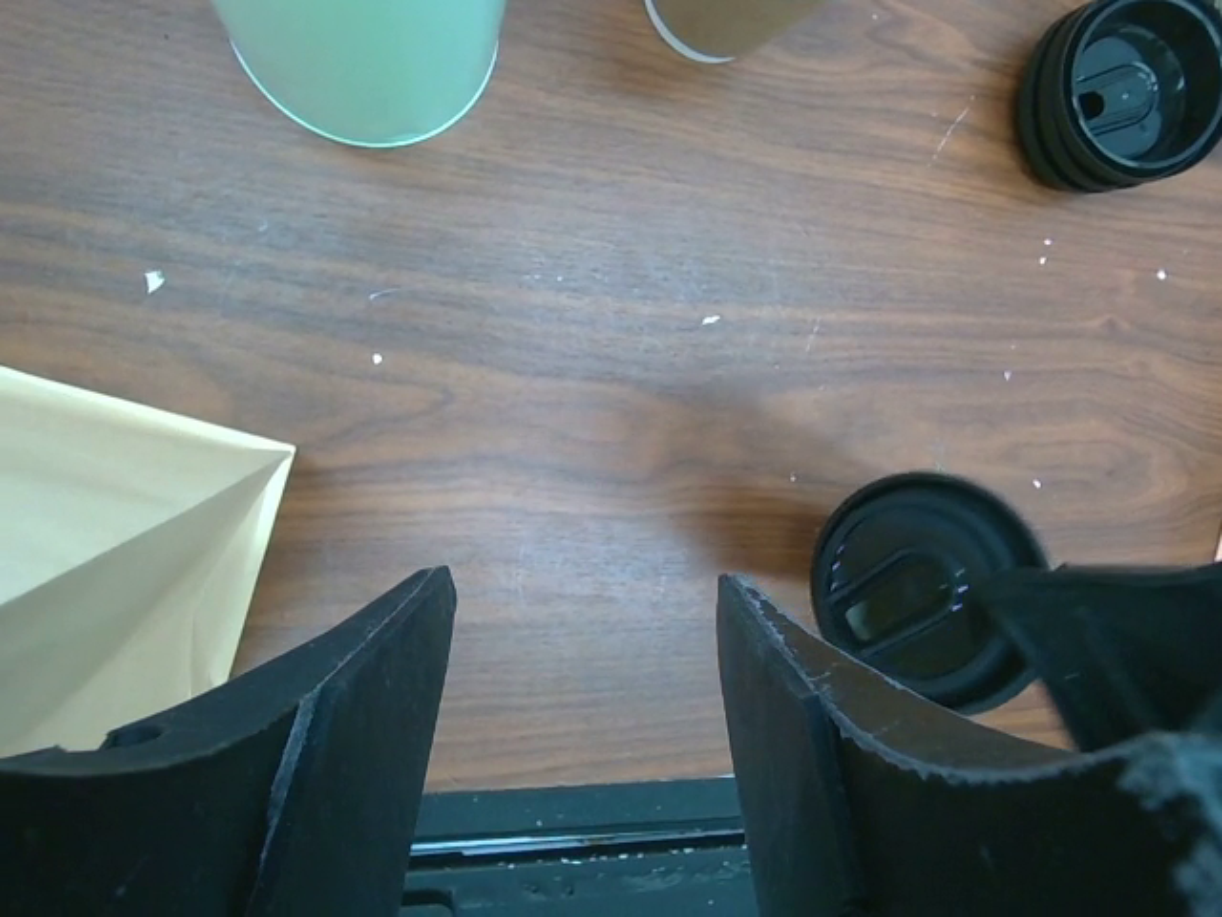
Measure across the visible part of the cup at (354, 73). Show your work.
Physical size ≈ 8.8 cm
Edge pixels: (249, 73), (489, 73)
Apparent size = 489 − 249 = 240 px
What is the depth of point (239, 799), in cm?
6.4
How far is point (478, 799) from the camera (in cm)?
34.6
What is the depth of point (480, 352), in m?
0.324
